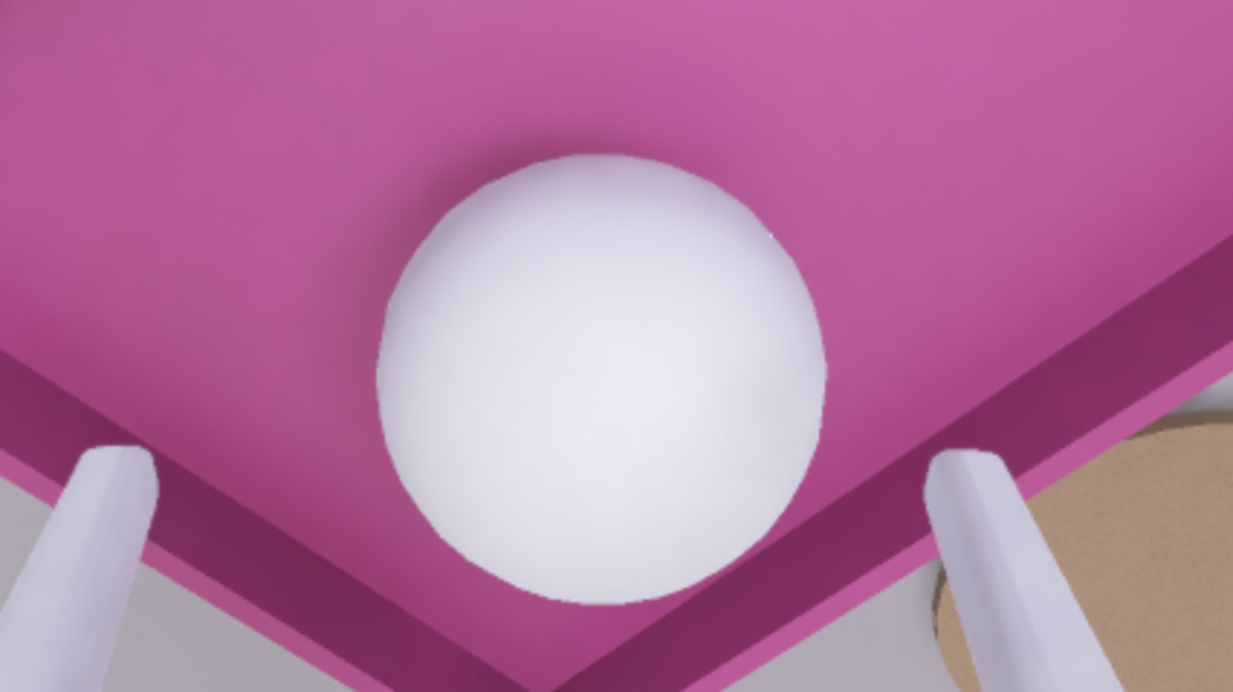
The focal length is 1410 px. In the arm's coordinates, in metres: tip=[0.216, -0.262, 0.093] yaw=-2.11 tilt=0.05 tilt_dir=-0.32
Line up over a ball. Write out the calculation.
Ball: pixel (600, 377)
Spot straight below the gripper: (545, 60)
Offset right in the image ≈ 0.007 m
Offset up in the image ≈ -0.016 m
Image right, in the arm's axes = (cos(yaw), sin(yaw)) = (cos(-2.11), sin(-2.11)) = (-0.513, -0.858)
Image up, in the arm's axes = (-sin(yaw), cos(yaw)) = (0.858, -0.513)
Move = offset right × image right + offset up × image up = 0.007 × (-0.513, -0.858) + (-0.016) × (0.858, -0.513) = (-0.017, 0.002) m
New position = tip + move = (0.216, -0.262) + (-0.017, 0.002) = (0.199, -0.260) m
Length of the move = √((-0.017)² + 0.002²) = 0.017 m
Lined up before moving (within 0.02 m)? 0.017 < 0.02, so yes
